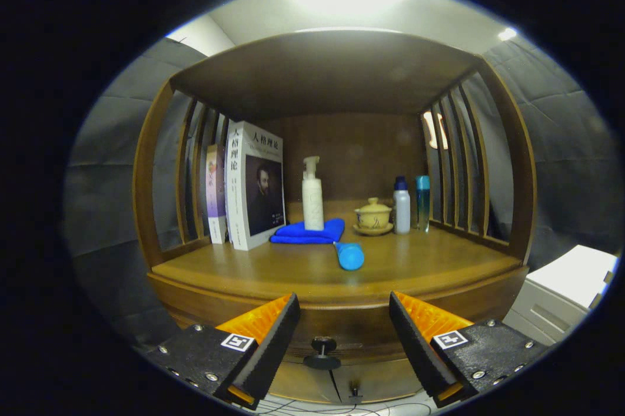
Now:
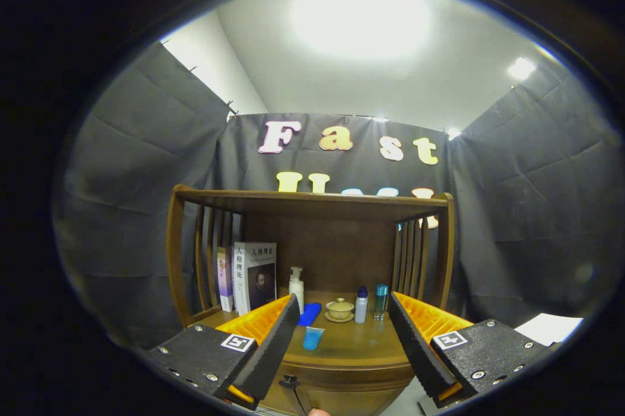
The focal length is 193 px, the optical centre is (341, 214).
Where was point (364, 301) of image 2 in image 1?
[405, 195]
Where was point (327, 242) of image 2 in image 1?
[344, 139]
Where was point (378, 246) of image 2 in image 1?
[404, 141]
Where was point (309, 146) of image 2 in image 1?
hidden
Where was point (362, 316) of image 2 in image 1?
[406, 221]
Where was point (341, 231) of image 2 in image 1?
[359, 126]
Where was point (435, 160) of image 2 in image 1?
hidden
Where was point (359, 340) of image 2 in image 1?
[416, 246]
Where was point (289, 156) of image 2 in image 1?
hidden
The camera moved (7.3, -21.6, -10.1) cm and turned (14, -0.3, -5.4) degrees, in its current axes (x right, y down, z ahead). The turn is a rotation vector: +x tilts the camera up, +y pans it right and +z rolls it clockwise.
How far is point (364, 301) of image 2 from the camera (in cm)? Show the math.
In image 1: (405, 195)
Lens distortion: too large to triangulate
Estimated depth ~ 48.1 cm
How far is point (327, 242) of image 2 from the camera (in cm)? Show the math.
In image 1: (344, 139)
Lens distortion: too large to triangulate
Estimated depth ~ 63.0 cm
